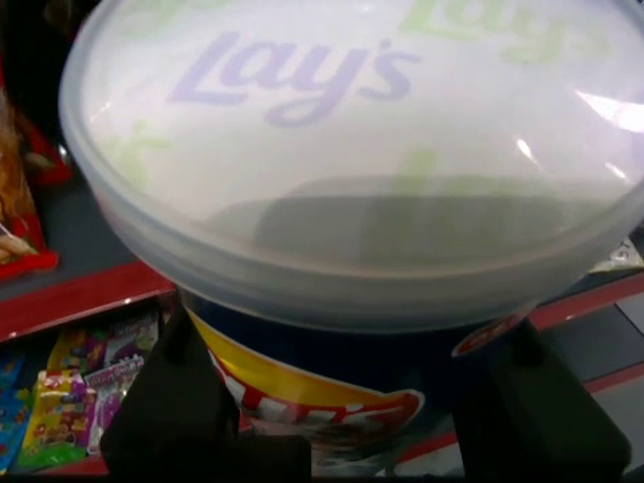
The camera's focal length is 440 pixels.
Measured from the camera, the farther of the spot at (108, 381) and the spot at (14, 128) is the spot at (108, 381).
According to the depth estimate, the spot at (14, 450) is 27.8 inches from the camera.
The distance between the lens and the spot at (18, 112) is 20.2 inches.
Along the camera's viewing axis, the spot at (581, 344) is 46.3 inches out.
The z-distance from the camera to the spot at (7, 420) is 29.0 inches.
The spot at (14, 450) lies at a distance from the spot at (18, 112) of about 22.3 inches.
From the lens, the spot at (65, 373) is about 30.7 inches away.
